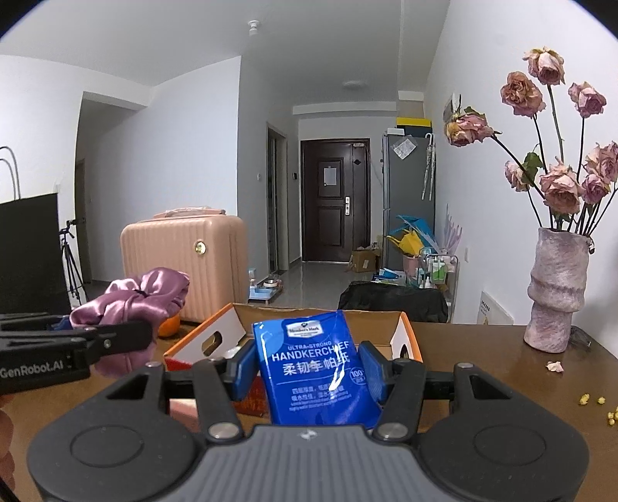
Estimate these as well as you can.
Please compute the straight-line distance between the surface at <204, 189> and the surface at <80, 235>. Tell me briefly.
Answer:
251 cm
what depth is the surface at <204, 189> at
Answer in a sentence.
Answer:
Its depth is about 275 cm.
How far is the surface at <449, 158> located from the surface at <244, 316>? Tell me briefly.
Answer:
About 221 cm apart.
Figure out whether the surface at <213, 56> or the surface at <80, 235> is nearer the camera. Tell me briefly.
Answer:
The surface at <213, 56>.
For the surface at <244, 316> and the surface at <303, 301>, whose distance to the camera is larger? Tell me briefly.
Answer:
Looks like the surface at <303, 301>.
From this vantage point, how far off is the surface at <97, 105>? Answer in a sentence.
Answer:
The camera is 256 cm from the surface at <97, 105>.
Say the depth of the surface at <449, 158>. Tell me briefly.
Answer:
202 cm.
